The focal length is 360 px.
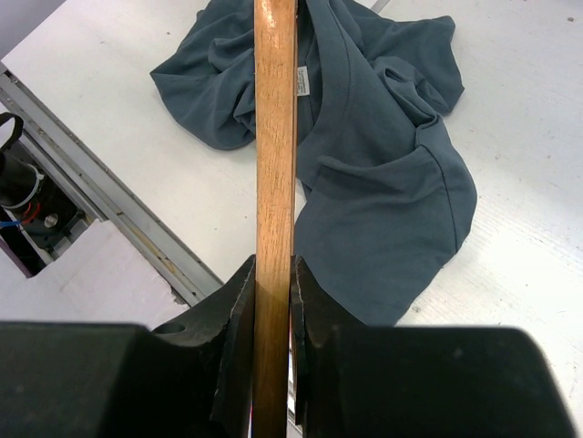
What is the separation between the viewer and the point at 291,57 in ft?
0.32

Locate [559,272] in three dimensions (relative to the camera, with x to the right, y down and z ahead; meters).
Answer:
(0.242, 0.043, 0.318)

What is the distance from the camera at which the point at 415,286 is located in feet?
1.07

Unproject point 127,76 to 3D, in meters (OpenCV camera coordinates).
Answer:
(-0.247, -0.222, 0.530)

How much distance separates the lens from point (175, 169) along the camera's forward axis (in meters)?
0.45

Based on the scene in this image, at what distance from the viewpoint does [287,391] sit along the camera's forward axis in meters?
0.11

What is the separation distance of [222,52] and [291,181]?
41.5cm

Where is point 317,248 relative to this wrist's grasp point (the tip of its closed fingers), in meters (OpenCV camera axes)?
(0.032, 0.008, 0.213)

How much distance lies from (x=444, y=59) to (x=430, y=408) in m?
0.45

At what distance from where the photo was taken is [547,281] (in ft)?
1.04

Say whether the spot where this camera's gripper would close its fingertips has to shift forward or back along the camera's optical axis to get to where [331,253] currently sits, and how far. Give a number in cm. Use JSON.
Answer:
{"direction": "forward", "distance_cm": 20.6}

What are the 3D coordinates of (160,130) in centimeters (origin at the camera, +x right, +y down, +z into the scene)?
(-17.7, -12.7, 47.9)

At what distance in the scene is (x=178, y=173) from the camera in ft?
1.47

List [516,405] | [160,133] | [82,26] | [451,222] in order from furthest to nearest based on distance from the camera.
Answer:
[82,26]
[160,133]
[451,222]
[516,405]

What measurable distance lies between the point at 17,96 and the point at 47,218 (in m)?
0.29

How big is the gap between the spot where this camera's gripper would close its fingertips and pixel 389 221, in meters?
0.21

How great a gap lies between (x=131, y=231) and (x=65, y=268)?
9.3 cm

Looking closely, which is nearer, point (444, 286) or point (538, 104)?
point (444, 286)

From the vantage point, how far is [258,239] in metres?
0.11

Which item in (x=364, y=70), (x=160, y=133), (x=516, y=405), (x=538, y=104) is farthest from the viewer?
(x=160, y=133)

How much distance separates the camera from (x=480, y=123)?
1.256ft

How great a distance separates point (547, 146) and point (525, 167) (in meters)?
0.03

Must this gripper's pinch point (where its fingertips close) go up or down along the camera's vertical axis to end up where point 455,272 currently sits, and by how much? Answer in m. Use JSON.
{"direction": "down", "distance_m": 0.029}

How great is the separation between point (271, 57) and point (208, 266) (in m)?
0.33

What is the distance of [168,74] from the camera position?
1.594 feet

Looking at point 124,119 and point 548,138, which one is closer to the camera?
point 548,138

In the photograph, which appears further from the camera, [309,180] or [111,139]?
[111,139]
